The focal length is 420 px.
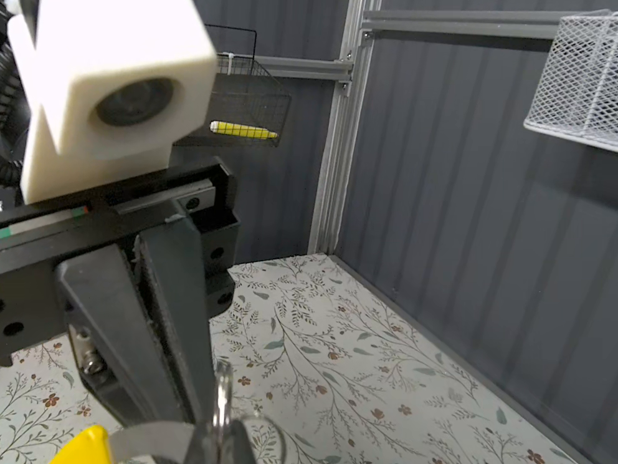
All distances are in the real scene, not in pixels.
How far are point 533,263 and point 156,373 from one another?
2.099 ft

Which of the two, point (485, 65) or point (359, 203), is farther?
point (359, 203)

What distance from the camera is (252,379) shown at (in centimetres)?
58.9

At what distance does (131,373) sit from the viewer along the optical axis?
11.2cm

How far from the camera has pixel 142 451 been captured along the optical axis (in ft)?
0.347

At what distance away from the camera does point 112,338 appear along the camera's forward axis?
11.3 cm

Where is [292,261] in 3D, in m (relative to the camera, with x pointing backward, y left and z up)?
(-0.914, 0.045, -0.058)

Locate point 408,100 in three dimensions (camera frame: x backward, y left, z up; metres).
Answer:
(-0.794, -0.169, 0.224)

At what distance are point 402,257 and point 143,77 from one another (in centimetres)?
80.2

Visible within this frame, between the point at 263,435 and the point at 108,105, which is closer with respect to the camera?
the point at 108,105

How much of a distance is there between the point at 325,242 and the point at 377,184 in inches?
7.48

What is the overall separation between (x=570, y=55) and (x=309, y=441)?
481 mm

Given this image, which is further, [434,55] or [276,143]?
[434,55]

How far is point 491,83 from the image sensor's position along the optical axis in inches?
26.41

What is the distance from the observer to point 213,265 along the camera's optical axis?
0.598 feet

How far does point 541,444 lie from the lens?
60.6 cm

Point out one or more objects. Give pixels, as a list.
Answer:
- small silver ring (223, 390)

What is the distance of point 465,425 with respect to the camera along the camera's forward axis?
1.992 ft
